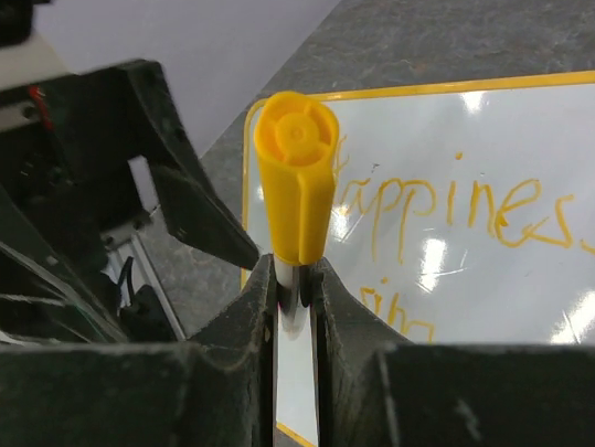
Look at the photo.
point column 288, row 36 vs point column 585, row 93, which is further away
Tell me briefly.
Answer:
Point column 288, row 36 is deeper.
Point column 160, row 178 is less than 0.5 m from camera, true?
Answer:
yes
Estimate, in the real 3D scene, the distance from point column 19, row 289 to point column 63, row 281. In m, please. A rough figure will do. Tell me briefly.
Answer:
Roughly 0.04 m.
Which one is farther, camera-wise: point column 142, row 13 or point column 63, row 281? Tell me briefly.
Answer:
Point column 142, row 13, I'd say.
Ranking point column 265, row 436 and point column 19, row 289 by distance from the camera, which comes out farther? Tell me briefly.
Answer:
It would be point column 19, row 289.
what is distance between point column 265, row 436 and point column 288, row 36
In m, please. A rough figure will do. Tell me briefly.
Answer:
My estimate is 0.78 m.
